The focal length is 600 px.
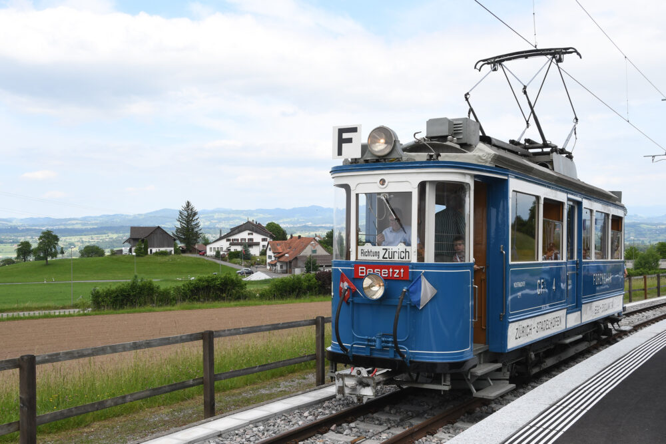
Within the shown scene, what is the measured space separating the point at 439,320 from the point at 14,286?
76675mm

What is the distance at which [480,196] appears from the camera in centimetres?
776

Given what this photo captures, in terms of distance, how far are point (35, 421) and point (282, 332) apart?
343 inches

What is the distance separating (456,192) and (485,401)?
9.08 ft

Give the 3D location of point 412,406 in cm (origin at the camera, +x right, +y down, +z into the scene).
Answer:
(101, 234, 768)

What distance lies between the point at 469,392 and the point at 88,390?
509cm

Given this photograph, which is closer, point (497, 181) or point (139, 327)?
point (497, 181)

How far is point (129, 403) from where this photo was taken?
25.4 ft

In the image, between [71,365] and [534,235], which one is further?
[71,365]

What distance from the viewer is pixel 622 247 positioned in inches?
539

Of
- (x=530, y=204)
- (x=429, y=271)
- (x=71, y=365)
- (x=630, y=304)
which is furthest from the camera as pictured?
(x=630, y=304)

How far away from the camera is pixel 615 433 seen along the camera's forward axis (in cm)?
537

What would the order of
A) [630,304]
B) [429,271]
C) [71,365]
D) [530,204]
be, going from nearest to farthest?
1. [429,271]
2. [530,204]
3. [71,365]
4. [630,304]

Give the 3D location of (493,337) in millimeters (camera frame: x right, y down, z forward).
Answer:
(2013, 1442, 7570)

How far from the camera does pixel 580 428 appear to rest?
5.49 m

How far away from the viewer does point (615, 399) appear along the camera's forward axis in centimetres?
652

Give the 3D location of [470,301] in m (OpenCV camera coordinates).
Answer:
(1.60, 0.92, 7.02)

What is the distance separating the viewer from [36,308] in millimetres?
38094

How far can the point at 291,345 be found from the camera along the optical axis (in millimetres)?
11477

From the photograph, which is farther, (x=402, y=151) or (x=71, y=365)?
(x=71, y=365)

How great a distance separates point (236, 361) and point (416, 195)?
4.85 meters

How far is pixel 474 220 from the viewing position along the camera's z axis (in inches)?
307

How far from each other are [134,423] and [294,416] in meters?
1.88
